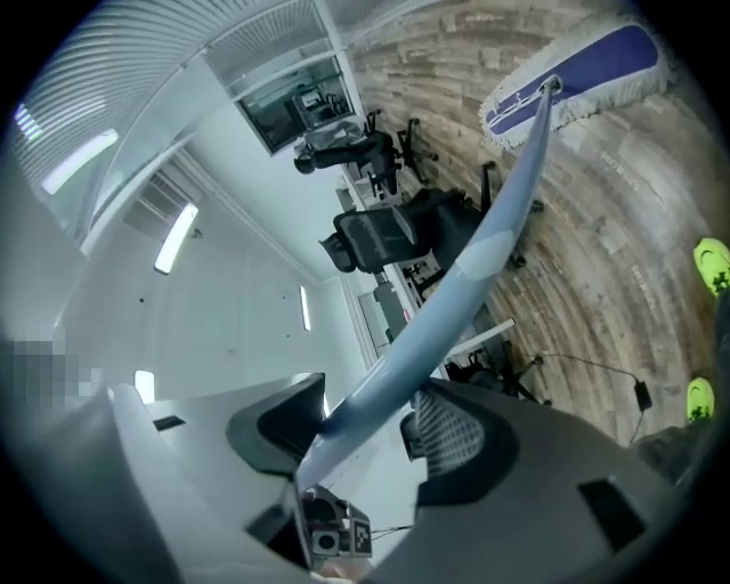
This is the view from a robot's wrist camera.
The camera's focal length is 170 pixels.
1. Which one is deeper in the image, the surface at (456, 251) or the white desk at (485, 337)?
The white desk at (485, 337).
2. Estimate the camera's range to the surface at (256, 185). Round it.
2.8 m.
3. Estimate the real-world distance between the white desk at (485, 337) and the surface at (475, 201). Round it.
1.1 m.
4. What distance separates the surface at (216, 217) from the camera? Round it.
2.8 m.
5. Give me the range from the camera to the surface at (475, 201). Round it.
1.2 m.
